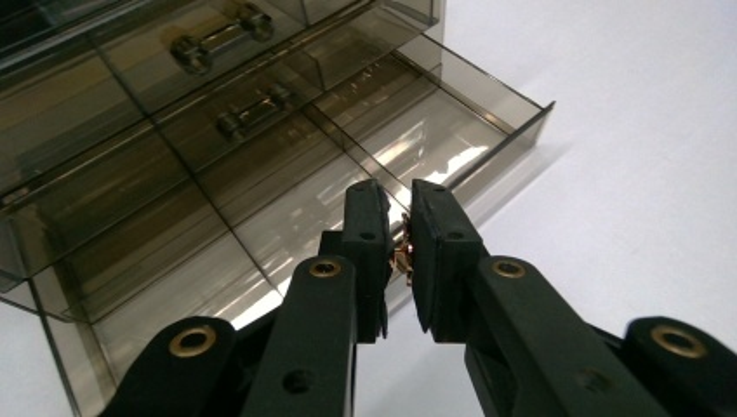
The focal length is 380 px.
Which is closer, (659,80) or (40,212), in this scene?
(40,212)

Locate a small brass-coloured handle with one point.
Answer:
(402, 254)

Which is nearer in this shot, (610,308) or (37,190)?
(37,190)

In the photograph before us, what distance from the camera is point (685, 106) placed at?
0.205 meters

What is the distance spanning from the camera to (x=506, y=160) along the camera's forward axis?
0.609 ft

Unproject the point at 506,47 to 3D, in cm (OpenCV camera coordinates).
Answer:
(9.0, -10.6, 24.6)

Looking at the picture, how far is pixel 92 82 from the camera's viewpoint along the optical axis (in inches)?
4.63

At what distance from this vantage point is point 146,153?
143 millimetres

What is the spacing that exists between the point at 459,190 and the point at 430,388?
81 millimetres

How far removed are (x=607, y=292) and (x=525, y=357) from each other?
0.129 metres

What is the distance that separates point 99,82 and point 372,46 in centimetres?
11.8

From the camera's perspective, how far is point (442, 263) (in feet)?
0.262

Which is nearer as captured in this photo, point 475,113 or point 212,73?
point 212,73

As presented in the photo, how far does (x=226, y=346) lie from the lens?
0.059 meters

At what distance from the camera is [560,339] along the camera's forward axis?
0.055 metres

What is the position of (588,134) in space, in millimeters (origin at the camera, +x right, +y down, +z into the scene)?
(118, -40, 202)

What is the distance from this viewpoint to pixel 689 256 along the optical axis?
162 millimetres

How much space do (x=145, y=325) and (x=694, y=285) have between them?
0.773 feet
